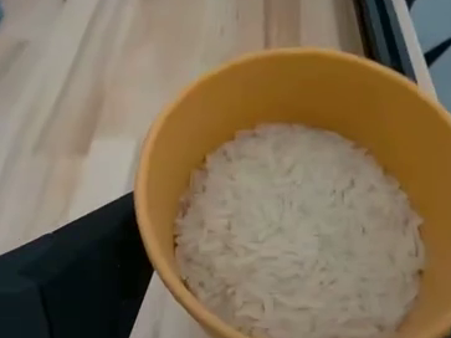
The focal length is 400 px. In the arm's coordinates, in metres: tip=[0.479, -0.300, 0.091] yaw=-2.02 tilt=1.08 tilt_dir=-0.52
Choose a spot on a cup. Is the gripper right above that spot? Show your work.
Cup: at (314, 200)
Spot straight below the gripper: (314, 196)
Gap right in the picture ≈ -0.001 m
Gap up in the picture ≈ -0.004 m
Picture right, in the arm's axes = (cos(yaw), sin(yaw)) = (cos(-2.02), sin(-2.02)) = (-0.434, -0.901)
Picture up, in the arm's axes = (-sin(yaw), cos(yaw)) = (0.901, -0.434)
Move = gap right * picture right + gap up * picture up = -0.001 * (-0.434, -0.901) + (-0.004) * (0.901, -0.434) = (-0.003, 0.003) m
Target = tip + move = (0.479, -0.300) + (-0.003, 0.003) = (0.476, -0.297) m
Distance to move = sqrt((-0.003)^2 + 0.003^2) = 0.004 m
Lined up (within 0.02 m)? 0.004 < 0.02, so yes
